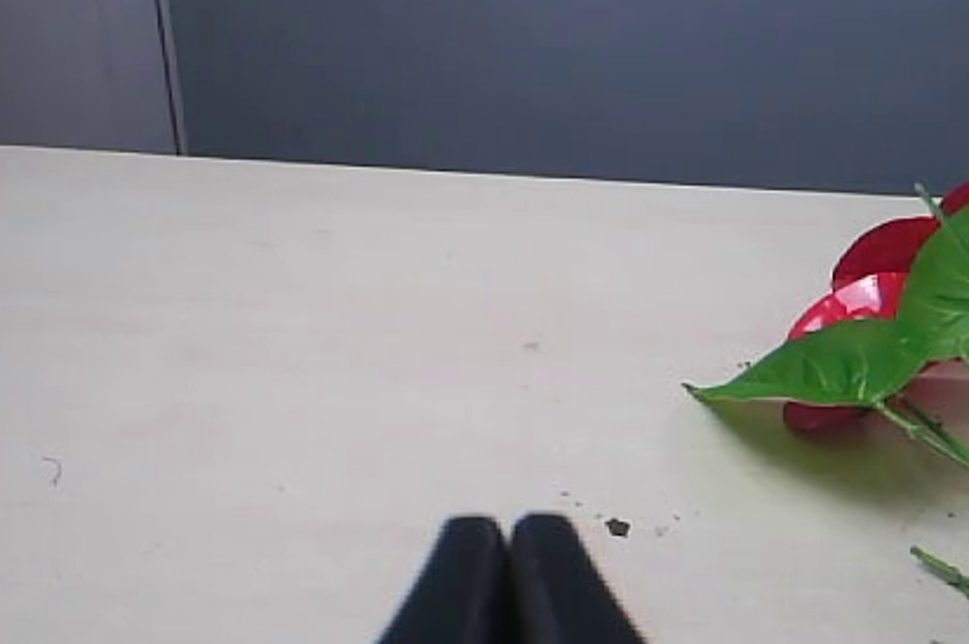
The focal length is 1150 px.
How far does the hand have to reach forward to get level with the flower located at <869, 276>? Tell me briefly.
To be level with the flower located at <869, 276>, the gripper must still advance 360 millimetres.
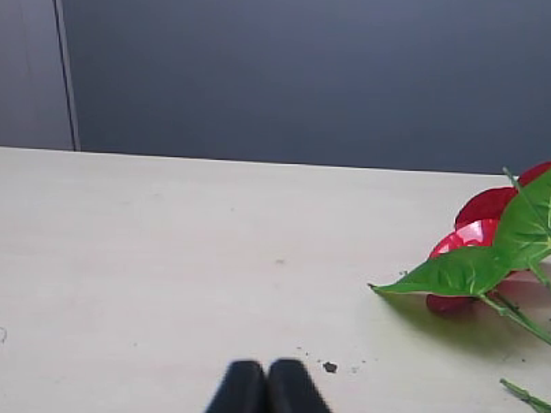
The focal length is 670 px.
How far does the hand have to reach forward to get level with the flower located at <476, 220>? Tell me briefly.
To be level with the flower located at <476, 220>, the gripper must still advance 361 millimetres.
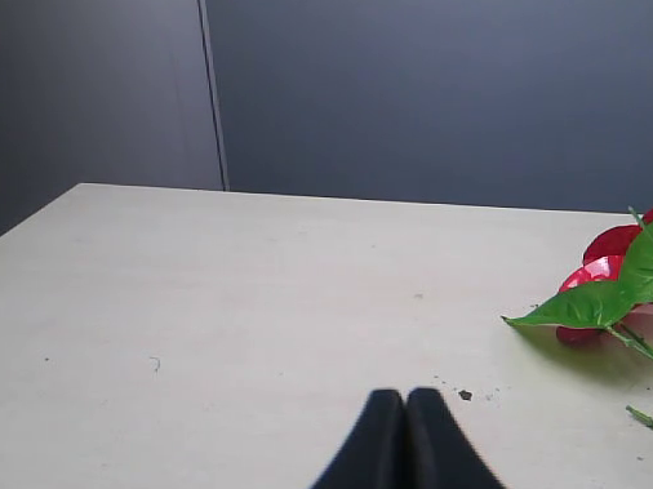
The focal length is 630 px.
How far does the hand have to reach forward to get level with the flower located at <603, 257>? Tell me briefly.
To be level with the flower located at <603, 257>, the gripper must still advance 360 millimetres.
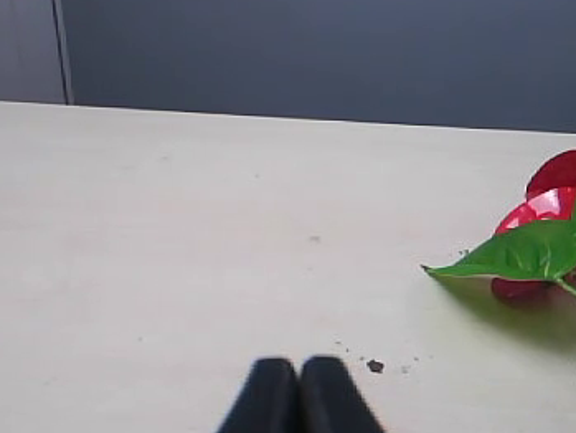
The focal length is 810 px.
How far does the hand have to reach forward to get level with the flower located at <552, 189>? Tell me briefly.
To be level with the flower located at <552, 189>, the gripper must still advance 349 millimetres.
